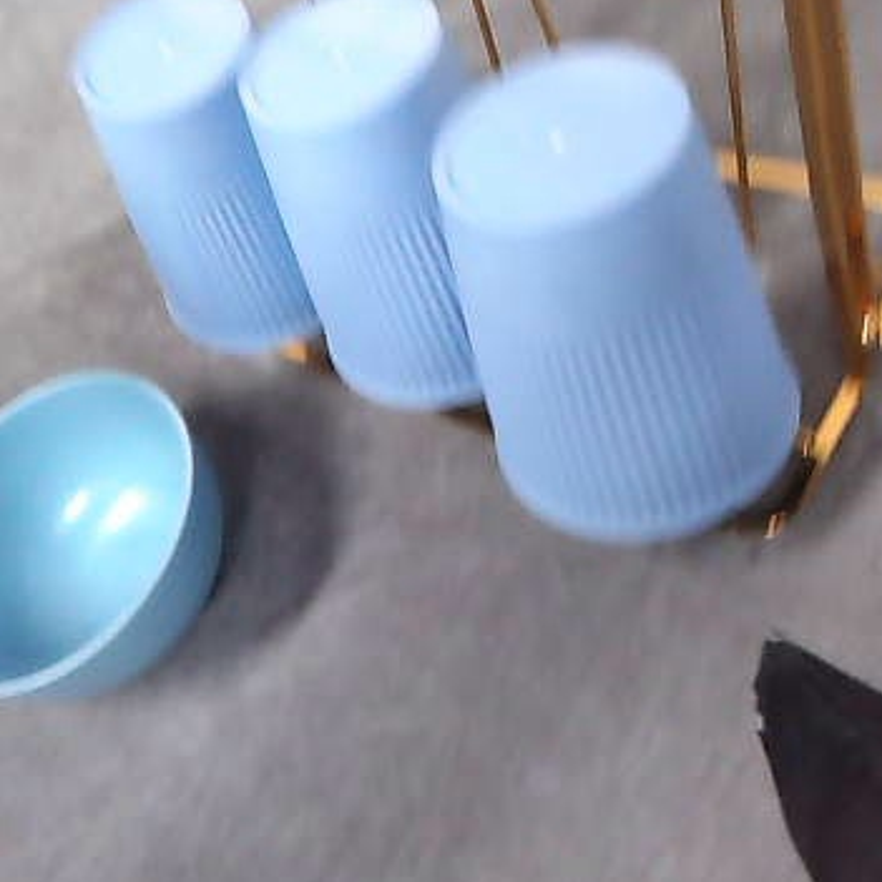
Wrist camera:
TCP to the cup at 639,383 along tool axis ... 13.4 centimeters.
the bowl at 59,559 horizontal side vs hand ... Left.
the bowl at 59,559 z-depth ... 42.8 centimeters.
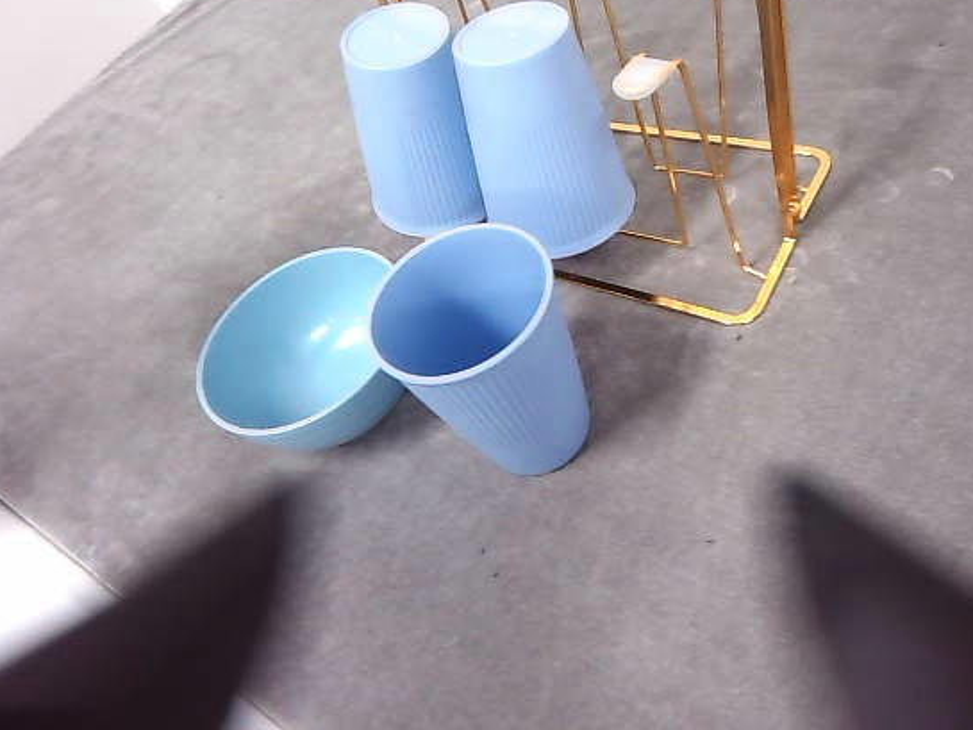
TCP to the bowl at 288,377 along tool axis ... 31.1 centimeters.
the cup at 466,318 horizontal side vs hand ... Left.
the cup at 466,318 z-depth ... 37.1 centimeters.
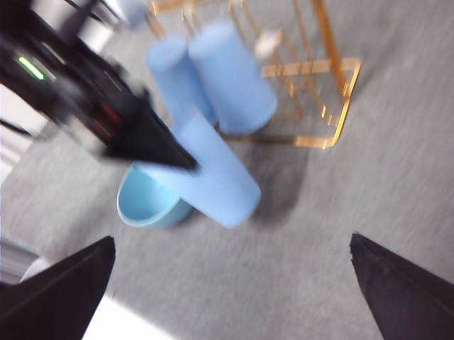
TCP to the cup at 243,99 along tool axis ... 27.1 centimeters.
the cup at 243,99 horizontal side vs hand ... Right.
